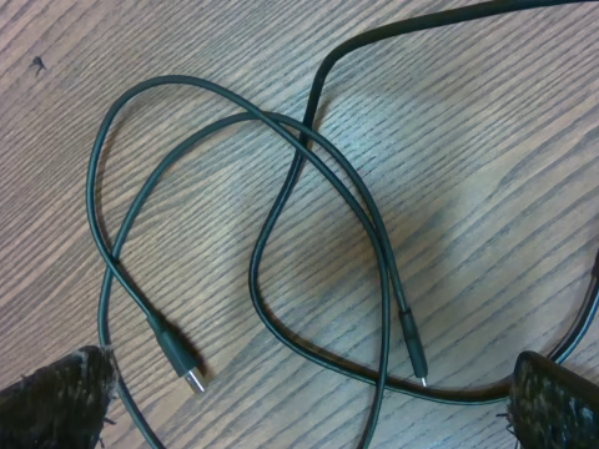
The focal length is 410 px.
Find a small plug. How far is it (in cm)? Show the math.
Pixel: (404, 316)
Edges: (404, 312), (425, 386)
Span in pixels = √((425 − 404)² + (386 − 312)²) = 77 px
Physical span ≈ 4.1 cm
Distance from the camera = focal length × physical span ÷ span in pixels = 410 × 4.1 ÷ 77 = 21.8 cm
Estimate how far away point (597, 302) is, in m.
0.19
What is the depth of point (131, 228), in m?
0.22
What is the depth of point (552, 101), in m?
0.19
